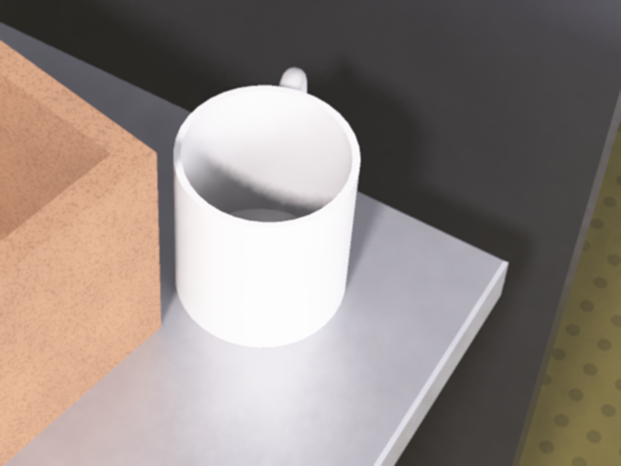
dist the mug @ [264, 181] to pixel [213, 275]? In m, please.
0.075 metres
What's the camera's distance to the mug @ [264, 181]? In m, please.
0.793 metres
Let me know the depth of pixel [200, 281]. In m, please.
0.745 metres
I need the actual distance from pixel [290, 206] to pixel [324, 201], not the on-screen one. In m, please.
0.025 metres
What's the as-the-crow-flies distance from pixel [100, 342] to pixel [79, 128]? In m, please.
0.101 metres
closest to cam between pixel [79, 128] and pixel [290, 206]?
pixel [79, 128]
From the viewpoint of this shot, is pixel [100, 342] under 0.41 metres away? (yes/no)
no
